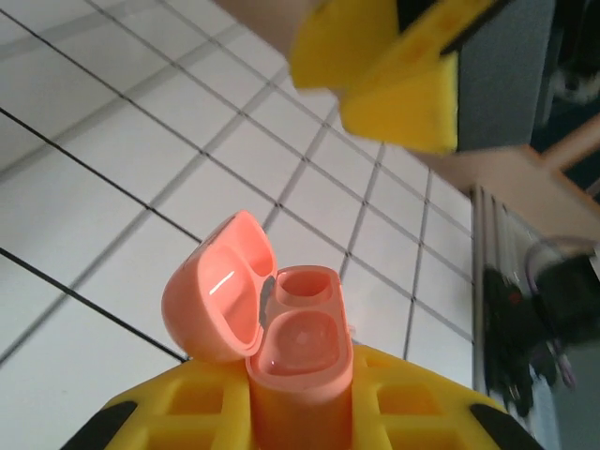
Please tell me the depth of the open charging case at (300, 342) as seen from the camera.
8.1 centimetres
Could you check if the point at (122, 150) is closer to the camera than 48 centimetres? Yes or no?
yes
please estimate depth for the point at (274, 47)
60.9 centimetres
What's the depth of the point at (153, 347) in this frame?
27.9 centimetres
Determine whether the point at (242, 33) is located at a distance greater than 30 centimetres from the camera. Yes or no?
yes
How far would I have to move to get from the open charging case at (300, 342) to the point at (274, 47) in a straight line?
62.0 centimetres
